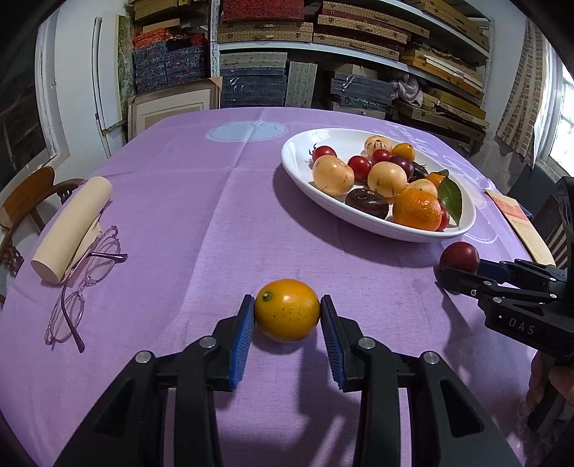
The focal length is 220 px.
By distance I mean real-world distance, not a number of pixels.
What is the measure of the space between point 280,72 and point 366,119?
0.78m

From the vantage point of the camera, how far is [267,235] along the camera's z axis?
0.19 meters

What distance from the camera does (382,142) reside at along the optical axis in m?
0.29

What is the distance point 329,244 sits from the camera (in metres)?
0.19

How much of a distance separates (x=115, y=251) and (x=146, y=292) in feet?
0.23

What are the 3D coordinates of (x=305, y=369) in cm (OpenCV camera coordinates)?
(1.0, 7.4, 11.7)

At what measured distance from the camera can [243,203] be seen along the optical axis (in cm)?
22.4

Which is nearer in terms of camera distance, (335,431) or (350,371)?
(350,371)

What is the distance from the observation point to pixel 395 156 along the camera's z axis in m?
0.24

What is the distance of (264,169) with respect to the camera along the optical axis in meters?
0.28

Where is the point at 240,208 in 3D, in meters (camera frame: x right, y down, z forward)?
(-0.049, -0.037, 0.217)

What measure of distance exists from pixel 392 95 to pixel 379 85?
0.377ft

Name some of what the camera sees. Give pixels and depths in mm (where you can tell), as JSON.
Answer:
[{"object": "small yellow-orange citrus", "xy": [287, 316], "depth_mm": 105}, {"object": "wooden chair", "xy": [25, 194]}, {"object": "plum", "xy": [459, 257], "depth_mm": 146}, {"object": "cream roll", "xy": [72, 230]}, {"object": "purple cloth", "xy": [201, 200], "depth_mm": 225}]

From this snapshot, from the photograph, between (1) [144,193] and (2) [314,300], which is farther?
(1) [144,193]

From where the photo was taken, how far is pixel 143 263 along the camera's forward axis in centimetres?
16.2

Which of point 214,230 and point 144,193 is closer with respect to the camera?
point 214,230

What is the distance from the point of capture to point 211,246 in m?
0.18

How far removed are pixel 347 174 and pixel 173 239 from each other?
0.572 ft
